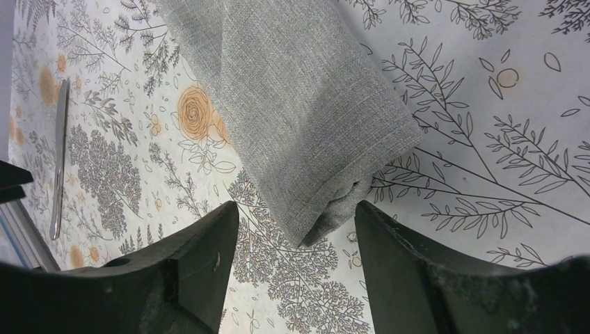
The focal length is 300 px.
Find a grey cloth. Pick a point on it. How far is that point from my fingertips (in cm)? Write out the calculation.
Where the fingertips would meet: at (296, 207), depth ≈ 14.9 cm
Grey cloth: at (320, 124), depth ≈ 14.1 cm
Ahead = object depth − fingertip depth = 14.1 − 14.9 = -0.8 cm
Right of the fingertips ≈ 1.1 cm
Down from the fingertips ≈ -4.0 cm
Total distance = √(ahead² + right² + down²) = √((-0.8)² + 1.1² + (-4.0)²) = 4.2 cm
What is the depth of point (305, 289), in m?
0.187
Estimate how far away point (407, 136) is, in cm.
12.4
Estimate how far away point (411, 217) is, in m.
0.146
